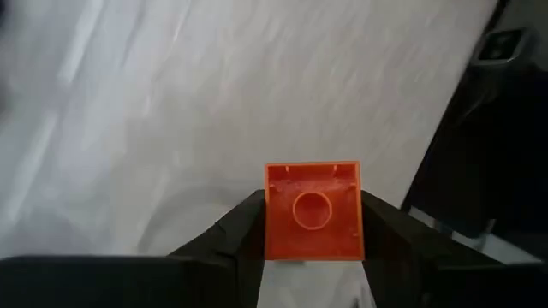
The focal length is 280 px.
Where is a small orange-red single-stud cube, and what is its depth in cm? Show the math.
Position in the image: (314, 232)
Endpoints: (315, 162), (315, 259)
Apparent size = 259 − 162 = 97 px
Actual size ≈ 3.2 cm
Depth = focal length × actual size ÷ apparent size = 280 × 3.2 ÷ 97 = 9.2 cm
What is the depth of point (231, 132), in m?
0.261
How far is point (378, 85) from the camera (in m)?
0.308
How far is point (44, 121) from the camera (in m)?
0.209
